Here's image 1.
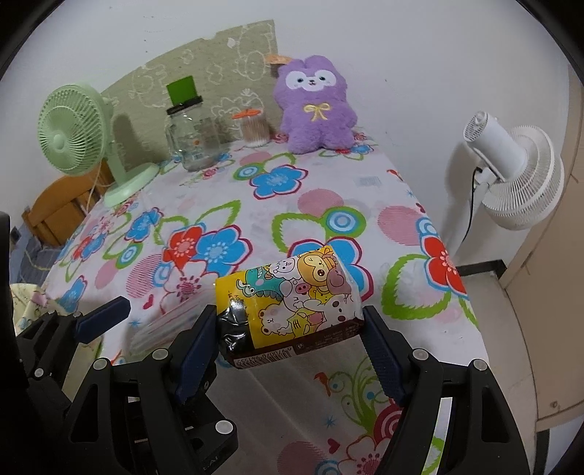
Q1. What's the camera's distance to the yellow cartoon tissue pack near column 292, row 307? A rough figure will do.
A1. about 11 centimetres

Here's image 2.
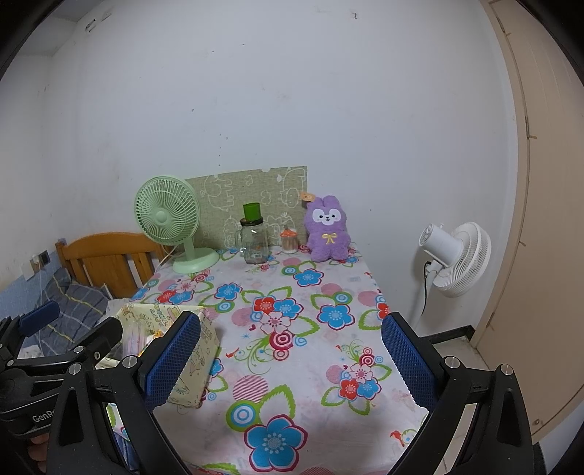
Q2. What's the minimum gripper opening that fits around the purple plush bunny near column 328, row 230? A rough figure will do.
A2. about 13 centimetres

